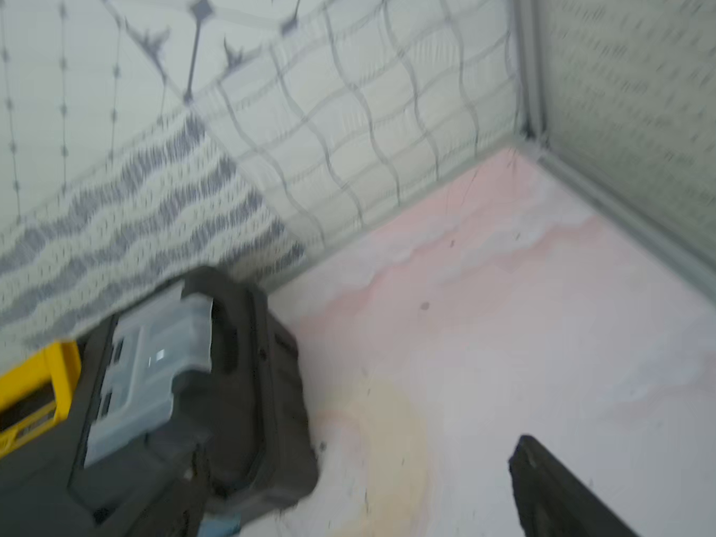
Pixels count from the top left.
The depth of the black toolbox at x=126, y=440 is 263 mm.
Between pixel x=254, y=136 and pixel x=182, y=3, the more distant from the lens is pixel x=254, y=136.
From where the picture was taken, pixel x=549, y=221 is about 426 mm away.
The distance from the camera to pixel x=100, y=103 comes out to 364 mm.
The z-distance from the camera to pixel x=505, y=328 is 379 mm.
